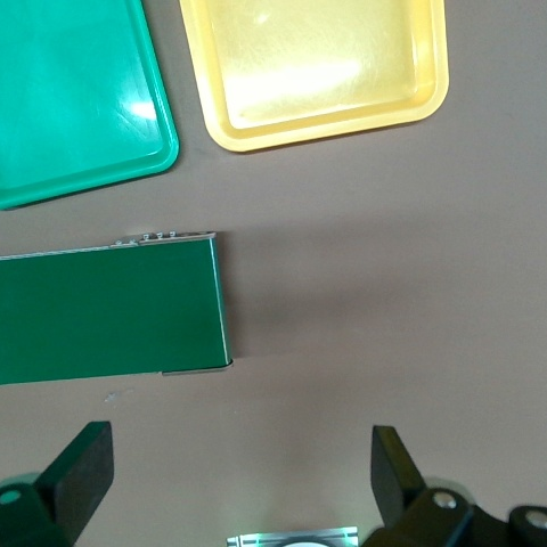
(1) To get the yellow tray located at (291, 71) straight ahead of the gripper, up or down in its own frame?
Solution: up
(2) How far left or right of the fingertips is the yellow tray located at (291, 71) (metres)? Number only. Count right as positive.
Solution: 0.032
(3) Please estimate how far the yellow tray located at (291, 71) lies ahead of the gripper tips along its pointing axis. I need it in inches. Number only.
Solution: 14.0
